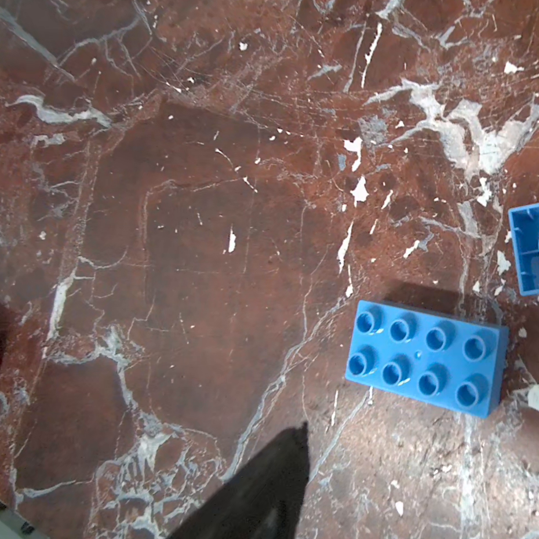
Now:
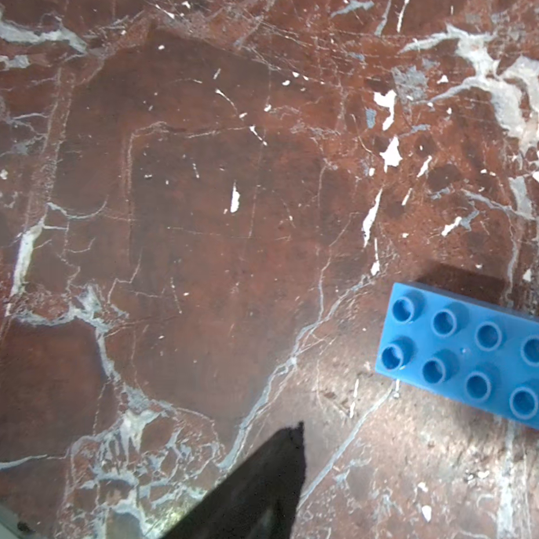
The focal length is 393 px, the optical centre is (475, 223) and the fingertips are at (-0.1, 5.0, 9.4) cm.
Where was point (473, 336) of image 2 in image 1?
[423, 340]
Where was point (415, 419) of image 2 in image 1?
[386, 423]
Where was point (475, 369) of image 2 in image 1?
[426, 369]
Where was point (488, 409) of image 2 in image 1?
[441, 404]
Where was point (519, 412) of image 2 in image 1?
[462, 404]
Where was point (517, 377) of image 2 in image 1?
[460, 373]
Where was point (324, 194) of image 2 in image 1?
[305, 230]
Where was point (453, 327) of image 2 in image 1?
[406, 333]
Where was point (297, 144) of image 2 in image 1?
[282, 189]
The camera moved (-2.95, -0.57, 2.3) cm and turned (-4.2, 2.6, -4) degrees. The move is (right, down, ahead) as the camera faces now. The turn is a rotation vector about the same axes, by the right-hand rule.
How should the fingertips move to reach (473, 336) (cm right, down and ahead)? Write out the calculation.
Same point in image 1: (423, 340)
Lens distortion: small
With the camera's turn undone = (423, 340) rotated by (4.2, -2.6, 4) degrees = (399, 306)
Disparity in x = 399 - 473 = -74 px
Pixels from centre = 399 - 475 = -76 px
Depth = (focal length * move right - pixels from centre * move ahead) / disparity = (393 * (-2.95) - (-76) * 2.3) / (-74) = (-1159.35 - (-174.8)) / (-74) = -984.55 / (-74) = 13.3 cm
Right of the camera ≈ -0.1 cm
Down from the camera ≈ 3.6 cm
From the fingertips = (right, down, depth) - fingertips = (-0.1, 3.6, 13.3) - (-0.1, 5.0, 9.4) = (0.0, -1.4, 3.9) cm
Between the fingers? no
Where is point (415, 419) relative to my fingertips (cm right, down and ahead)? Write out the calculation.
Same point in image 1: (386, 423)
Lens distortion: small
With the camera's turn undone = (386, 423) rotated by (4.2, -2.6, 4) degrees = (358, 383)
Disparity in x = 358 - 415 = -57 px
Pixels from centre = 358 - 475 = -117 px
Depth = (focal length * move right - pixels from centre * move ahead) / disparity = (393 * (-2.95) - (-117) * 2.3) / (-57) = (-1159.35 - (-269.1)) / (-57) = -890.25 / (-57) = 15.6 cm
Right of the camera ≈ -2.4 cm
Down from the camera ≈ 7.3 cm
From the fingertips = (right, down, depth) - fingertips = (-2.4, 7.3, 15.6) - (-0.1, 5.0, 9.4) = (-2.3, 2.3, 6.2) cm
Between the fingers? no
